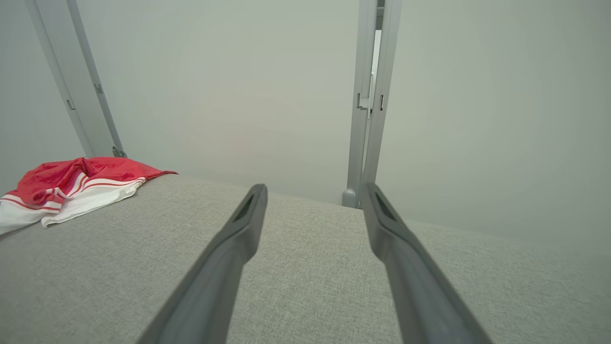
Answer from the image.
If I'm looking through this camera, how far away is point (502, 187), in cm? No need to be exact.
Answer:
approximately 52 centimeters
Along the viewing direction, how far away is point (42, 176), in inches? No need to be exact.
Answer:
approximately 15 inches
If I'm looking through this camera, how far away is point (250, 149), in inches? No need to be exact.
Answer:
approximately 29 inches
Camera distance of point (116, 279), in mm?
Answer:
approximately 240 millimeters
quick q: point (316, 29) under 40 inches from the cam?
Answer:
yes
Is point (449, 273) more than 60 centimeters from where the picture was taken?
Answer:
no
